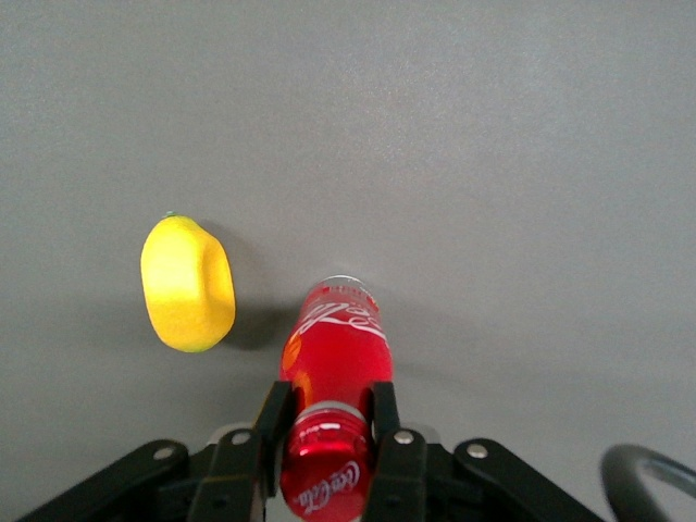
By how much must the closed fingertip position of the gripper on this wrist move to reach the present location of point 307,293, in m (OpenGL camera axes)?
(-0.021, 0.032, -0.131)

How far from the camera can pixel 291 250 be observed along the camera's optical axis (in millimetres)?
282

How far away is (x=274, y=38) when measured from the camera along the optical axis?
26.4cm

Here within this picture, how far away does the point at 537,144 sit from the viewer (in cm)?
27.9

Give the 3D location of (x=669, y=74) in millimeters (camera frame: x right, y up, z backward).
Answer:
(210, 125, -276)

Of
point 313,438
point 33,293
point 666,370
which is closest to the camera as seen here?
point 313,438

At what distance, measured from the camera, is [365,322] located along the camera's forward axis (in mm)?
178

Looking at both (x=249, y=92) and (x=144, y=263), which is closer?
(x=144, y=263)

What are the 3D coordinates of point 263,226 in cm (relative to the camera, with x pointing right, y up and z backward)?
(-5.9, 2.3, -27.9)

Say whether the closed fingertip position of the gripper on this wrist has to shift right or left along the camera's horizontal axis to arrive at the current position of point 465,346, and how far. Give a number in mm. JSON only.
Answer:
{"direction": "right", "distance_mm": 90}

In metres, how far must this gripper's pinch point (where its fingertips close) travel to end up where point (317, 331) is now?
0.029

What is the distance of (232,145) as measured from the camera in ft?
0.891

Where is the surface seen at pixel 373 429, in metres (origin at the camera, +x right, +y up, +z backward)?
(0.006, -0.048, -0.120)

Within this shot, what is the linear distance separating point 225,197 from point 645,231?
0.953 feet

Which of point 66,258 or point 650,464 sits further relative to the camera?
point 650,464

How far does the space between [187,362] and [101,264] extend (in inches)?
3.44

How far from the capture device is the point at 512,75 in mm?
272

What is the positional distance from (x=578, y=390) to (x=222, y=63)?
335 mm

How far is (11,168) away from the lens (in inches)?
10.52

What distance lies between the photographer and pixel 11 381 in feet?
0.939

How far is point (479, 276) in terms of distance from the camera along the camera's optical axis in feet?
0.952

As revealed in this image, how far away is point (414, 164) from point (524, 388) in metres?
0.179

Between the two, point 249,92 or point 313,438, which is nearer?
point 313,438

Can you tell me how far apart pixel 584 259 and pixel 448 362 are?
0.393 ft

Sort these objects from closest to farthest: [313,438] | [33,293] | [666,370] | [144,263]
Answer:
[313,438] < [144,263] < [33,293] < [666,370]

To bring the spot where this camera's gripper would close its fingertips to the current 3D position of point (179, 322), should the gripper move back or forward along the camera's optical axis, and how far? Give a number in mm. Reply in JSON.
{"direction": "forward", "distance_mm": 79}

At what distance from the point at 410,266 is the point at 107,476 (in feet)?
0.719
